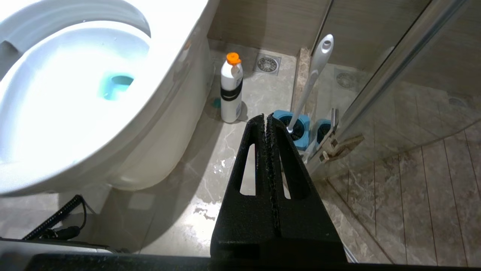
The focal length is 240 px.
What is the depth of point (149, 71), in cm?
39.5
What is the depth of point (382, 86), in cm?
29.4
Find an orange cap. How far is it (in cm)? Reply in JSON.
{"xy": [233, 55], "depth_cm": 57.8}
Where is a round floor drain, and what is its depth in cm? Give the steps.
Location: (266, 63)
Edge pixels: (257, 61), (277, 68)
Apparent size = √((277 − 257)² + (68 − 61)²) = 21 px
Physical size ≈ 7.8 cm
Depth = focal length × physical size / apparent size = 240 × 7.8 / 21 = 89.1 cm
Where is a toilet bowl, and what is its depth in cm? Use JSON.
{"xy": [107, 65], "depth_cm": 58.0}
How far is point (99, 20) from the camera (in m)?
0.522
